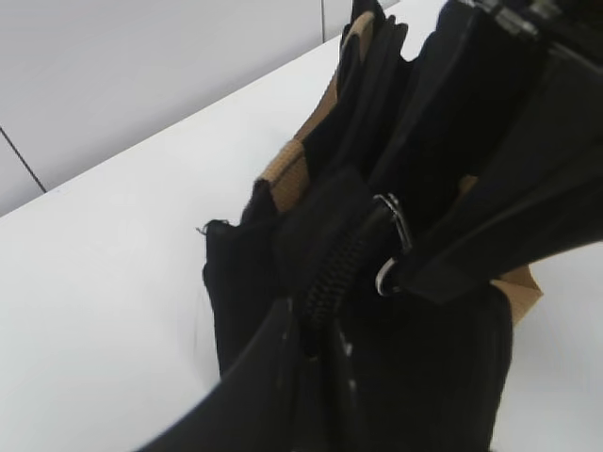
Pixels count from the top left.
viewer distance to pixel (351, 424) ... 6.7 centimeters
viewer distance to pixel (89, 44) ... 42.2 centimeters
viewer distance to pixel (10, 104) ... 41.1 centimeters
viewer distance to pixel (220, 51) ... 51.4 centimeters
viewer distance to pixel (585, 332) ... 30.1 centimeters
